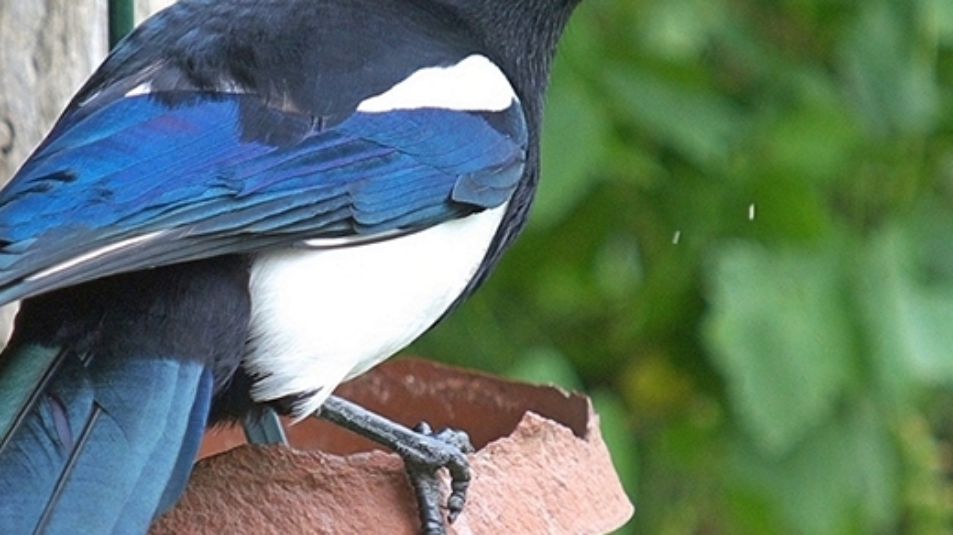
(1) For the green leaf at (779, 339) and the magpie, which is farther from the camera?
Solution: the green leaf
